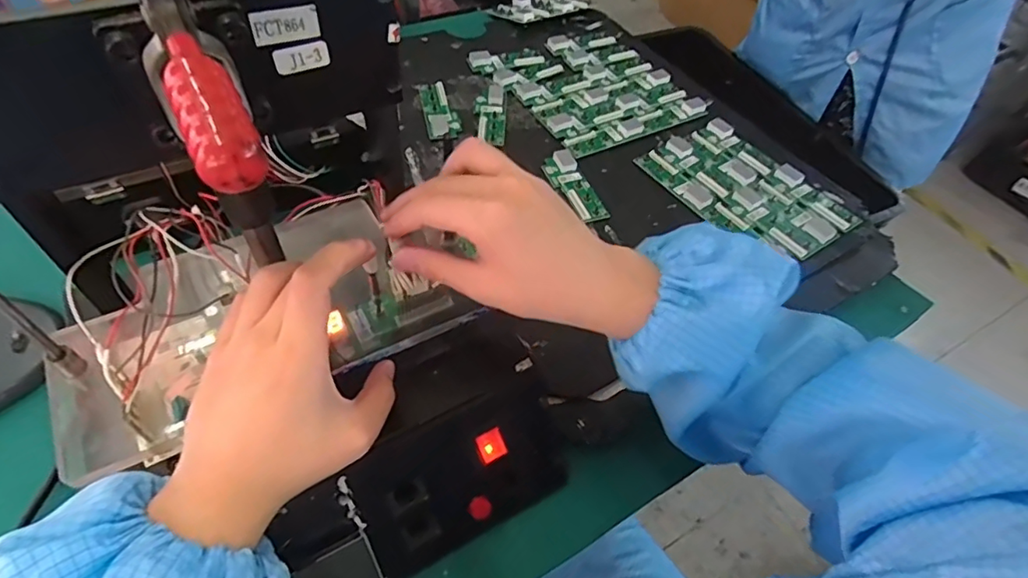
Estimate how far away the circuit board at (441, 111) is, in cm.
63.5
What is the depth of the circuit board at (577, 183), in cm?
57.1
